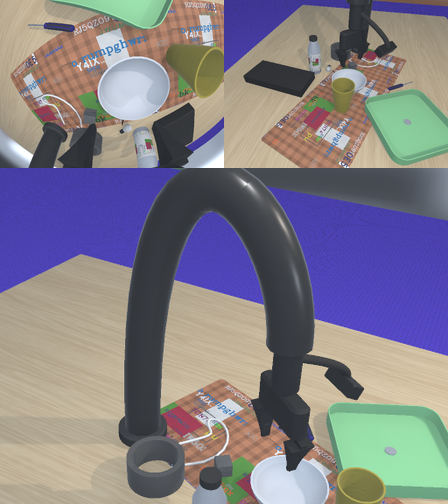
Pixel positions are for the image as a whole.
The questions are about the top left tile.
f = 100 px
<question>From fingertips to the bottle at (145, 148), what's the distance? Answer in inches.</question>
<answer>5.3 in.</answer>
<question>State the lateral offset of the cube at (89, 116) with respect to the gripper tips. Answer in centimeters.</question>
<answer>6.8 cm left.</answer>
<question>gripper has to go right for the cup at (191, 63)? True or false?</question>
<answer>True.</answer>
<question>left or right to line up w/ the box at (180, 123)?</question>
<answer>Right.</answer>
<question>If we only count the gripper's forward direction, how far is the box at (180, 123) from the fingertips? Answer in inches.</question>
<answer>2.5 in.</answer>
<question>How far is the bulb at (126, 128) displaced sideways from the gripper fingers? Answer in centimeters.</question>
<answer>1.3 cm right.</answer>
